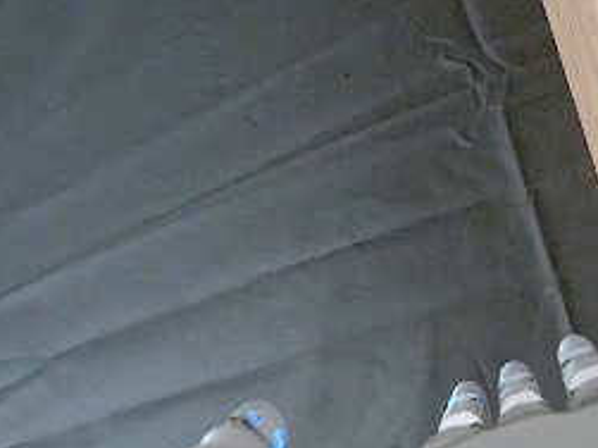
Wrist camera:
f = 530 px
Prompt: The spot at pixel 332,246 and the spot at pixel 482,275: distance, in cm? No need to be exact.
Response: Around 16 cm, point to point.

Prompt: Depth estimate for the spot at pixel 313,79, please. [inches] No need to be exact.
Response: I'd estimate 24 in.

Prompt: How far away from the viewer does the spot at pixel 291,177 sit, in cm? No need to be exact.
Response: The spot at pixel 291,177 sits about 60 cm away.

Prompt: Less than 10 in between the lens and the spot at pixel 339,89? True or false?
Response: false

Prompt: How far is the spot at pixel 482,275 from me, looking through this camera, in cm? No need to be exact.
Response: I'd say 50 cm.

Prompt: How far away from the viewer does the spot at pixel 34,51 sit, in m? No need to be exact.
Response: I'd say 0.77 m.

